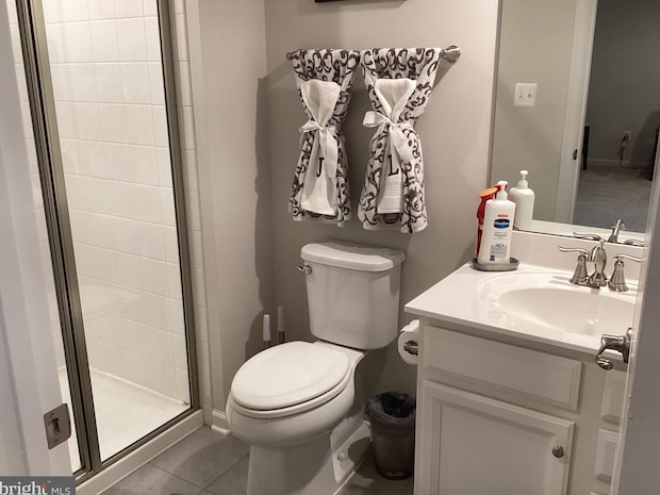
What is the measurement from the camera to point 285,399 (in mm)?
1828

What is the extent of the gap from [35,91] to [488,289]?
1.51m

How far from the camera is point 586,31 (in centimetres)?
176

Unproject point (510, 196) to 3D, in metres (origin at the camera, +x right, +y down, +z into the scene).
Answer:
(0.58, -0.16, 1.95)

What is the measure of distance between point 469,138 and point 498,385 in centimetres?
84

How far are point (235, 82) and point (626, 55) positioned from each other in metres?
1.31

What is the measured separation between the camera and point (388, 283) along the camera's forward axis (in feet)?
7.12

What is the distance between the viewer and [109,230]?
2.51 meters

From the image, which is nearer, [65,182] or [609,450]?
[609,450]

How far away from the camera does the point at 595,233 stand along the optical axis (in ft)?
6.13

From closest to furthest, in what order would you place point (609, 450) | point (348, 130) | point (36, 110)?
point (609, 450) → point (36, 110) → point (348, 130)

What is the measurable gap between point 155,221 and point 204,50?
2.34ft

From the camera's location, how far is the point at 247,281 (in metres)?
2.48

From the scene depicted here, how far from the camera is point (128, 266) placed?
2567mm

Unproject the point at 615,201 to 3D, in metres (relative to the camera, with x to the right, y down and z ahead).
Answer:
(0.86, -0.14, 1.83)

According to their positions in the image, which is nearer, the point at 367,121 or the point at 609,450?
the point at 609,450

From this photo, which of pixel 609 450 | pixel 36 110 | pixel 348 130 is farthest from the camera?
pixel 348 130

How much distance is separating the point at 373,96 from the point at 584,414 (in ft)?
3.85

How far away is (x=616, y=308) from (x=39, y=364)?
4.76ft

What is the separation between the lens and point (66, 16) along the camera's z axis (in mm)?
2187

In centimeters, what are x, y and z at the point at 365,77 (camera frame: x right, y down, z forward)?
(12, -57, 204)

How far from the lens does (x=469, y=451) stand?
5.46ft

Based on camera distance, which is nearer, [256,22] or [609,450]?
[609,450]
